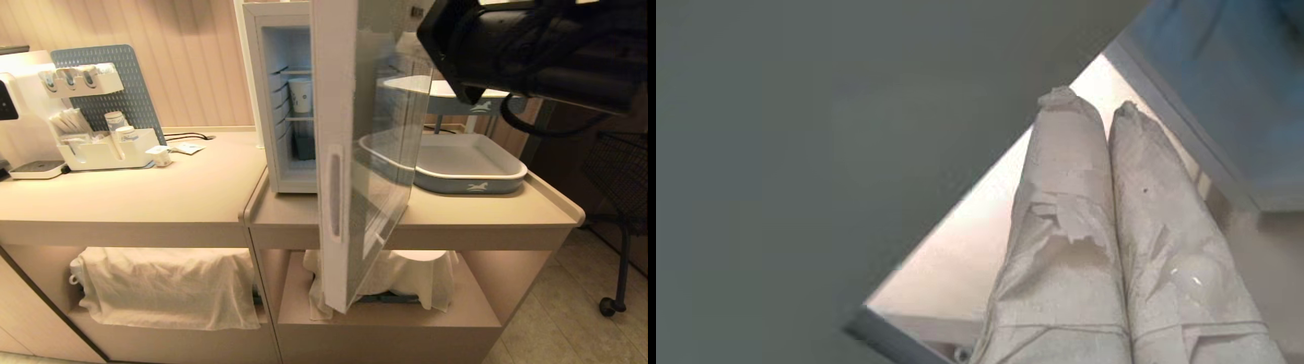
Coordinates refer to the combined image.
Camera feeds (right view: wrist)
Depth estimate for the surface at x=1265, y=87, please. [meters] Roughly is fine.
It's 0.59 m away.
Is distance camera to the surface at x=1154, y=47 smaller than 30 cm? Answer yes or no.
no
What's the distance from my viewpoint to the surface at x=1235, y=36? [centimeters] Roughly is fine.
Maybe 57 cm.
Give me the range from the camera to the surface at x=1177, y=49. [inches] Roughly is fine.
The surface at x=1177, y=49 sits about 21 in away.
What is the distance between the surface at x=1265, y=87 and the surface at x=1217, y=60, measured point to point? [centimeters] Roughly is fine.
~7 cm
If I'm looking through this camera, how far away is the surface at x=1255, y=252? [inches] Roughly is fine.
I'd say 23 in.
